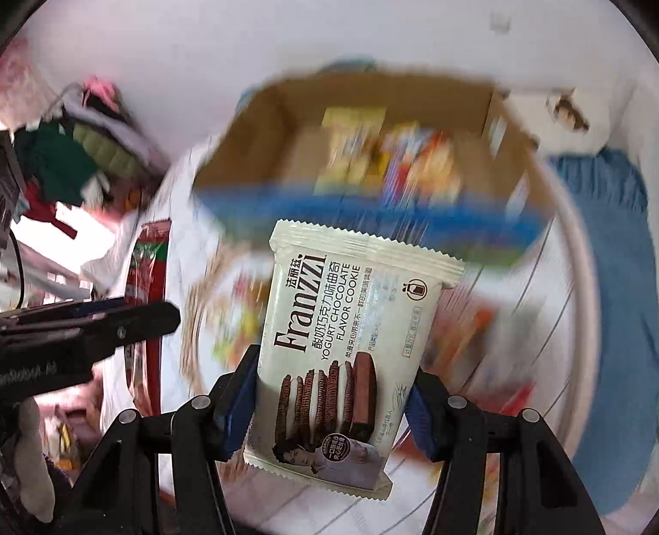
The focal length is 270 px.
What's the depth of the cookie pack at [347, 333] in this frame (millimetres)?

It's roughly 91 mm from the lens.

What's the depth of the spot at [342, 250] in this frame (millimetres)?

It's roughly 96 mm from the lens.

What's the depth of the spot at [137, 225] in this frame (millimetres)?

It's roughly 1587 mm from the lens.

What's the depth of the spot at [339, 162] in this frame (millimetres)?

It's roughly 325 mm from the lens.

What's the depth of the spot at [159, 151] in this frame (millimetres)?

It's roughly 1636 mm from the lens.

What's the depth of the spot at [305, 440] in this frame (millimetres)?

It's roughly 84 mm from the lens.

